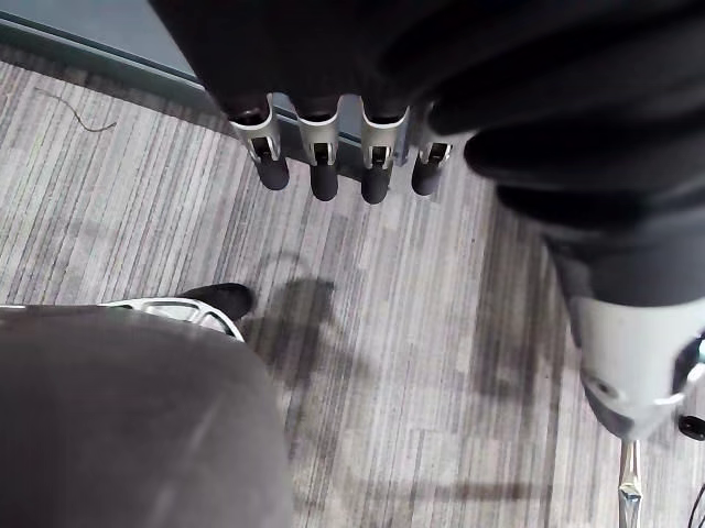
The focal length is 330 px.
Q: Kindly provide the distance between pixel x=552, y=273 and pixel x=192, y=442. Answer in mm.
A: 815
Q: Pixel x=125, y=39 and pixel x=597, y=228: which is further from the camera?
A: pixel x=125, y=39
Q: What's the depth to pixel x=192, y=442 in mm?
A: 115
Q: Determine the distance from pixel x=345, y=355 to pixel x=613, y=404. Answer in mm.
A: 521
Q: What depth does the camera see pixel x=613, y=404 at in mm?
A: 106
